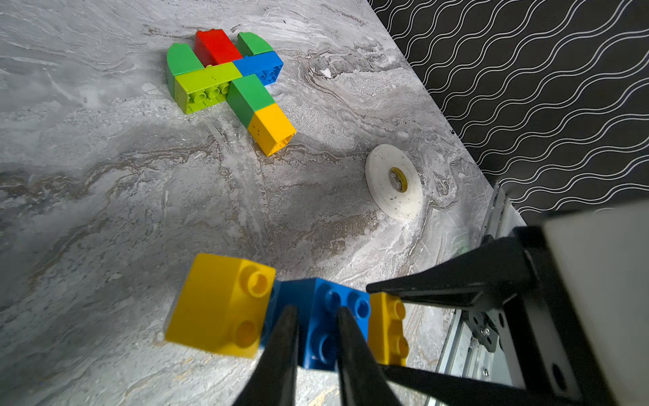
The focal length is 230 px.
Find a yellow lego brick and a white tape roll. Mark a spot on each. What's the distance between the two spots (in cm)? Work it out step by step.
Yellow lego brick: at (219, 312), depth ≈ 8.8 cm
White tape roll: at (402, 203), depth ≈ 34.9 cm
Offset across the image ≈ 16.8 cm
Depth offset = 34.9 - 8.8 = 26.1 cm
Straight-line distance = sqrt(offset across the image^2 + depth offset^2) = sqrt(16.8^2 + 26.1^2) = 31.0 cm
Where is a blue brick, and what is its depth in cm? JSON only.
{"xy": [318, 296], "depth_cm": 9.6}
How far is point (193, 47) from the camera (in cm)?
26.3
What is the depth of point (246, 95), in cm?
24.1
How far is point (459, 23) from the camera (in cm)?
50.4
